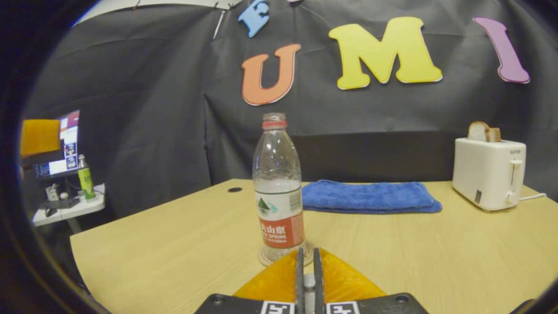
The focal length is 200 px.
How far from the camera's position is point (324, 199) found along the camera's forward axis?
445 millimetres

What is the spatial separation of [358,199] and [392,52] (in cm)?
53.0

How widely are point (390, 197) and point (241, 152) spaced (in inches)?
25.59

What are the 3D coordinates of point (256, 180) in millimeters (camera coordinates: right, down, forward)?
(-28, 31, 235)

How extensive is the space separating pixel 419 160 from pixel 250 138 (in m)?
0.65

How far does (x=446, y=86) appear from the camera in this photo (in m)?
0.38

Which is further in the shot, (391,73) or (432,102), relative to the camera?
(391,73)

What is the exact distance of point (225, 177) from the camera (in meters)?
0.92

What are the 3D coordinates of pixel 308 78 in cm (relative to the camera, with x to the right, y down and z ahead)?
(9.9, -32.7, 66.9)

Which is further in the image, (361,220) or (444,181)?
(444,181)

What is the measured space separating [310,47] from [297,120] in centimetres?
34.2

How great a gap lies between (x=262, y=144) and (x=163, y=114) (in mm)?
1028

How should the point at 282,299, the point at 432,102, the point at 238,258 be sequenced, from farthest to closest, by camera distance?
the point at 432,102 → the point at 238,258 → the point at 282,299

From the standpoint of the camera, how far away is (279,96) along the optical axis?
74.3 cm

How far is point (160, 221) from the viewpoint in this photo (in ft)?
1.44

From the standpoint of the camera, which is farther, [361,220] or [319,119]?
[319,119]

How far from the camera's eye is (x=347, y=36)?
557mm

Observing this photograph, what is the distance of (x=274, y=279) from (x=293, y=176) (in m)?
0.15

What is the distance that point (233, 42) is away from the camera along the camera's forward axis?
93.7 cm

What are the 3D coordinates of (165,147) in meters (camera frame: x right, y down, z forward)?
(-0.631, -0.061, 0.960)

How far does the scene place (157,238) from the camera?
1.107 ft

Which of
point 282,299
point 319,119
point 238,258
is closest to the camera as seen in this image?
point 282,299

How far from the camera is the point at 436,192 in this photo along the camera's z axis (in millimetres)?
393
